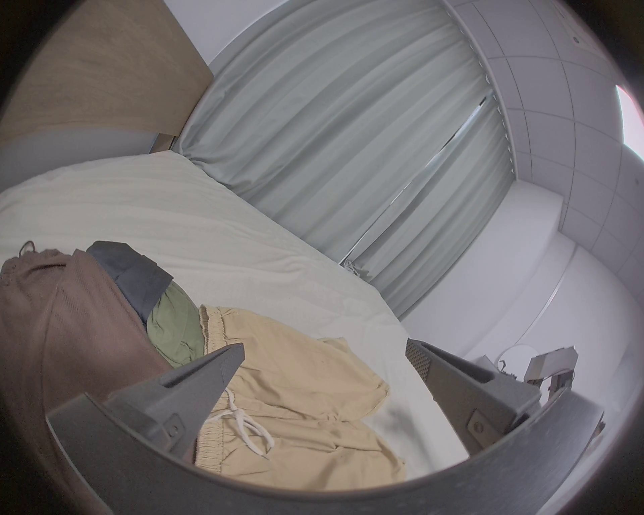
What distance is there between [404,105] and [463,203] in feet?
3.803

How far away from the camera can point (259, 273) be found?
20.06 inches

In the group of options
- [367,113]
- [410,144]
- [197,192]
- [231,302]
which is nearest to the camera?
[231,302]

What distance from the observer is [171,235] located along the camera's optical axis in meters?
0.335

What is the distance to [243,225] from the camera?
688 millimetres

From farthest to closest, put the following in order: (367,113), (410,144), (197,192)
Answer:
(410,144) → (367,113) → (197,192)

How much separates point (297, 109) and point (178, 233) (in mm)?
932

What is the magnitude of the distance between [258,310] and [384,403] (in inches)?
17.19

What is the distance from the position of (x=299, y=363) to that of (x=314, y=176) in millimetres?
1033

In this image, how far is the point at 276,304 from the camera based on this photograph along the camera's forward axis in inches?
17.79

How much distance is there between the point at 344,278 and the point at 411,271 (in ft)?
3.148

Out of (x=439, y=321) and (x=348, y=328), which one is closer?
(x=348, y=328)

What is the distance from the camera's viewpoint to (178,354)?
0.554 ft

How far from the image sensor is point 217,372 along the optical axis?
0.201 feet

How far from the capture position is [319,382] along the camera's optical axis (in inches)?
12.61

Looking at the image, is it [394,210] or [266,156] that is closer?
[266,156]

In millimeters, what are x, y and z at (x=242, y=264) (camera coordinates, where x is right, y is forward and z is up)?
(-231, 478, -20)

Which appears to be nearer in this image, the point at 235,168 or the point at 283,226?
the point at 235,168

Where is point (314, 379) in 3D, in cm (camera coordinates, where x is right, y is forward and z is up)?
(-1.6, 31.5, -25.2)

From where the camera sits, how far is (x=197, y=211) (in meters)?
0.501

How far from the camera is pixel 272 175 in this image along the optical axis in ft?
3.255

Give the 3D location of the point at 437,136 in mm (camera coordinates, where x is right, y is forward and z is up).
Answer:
(929, 1058, 972)

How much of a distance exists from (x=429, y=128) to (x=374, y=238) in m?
1.001
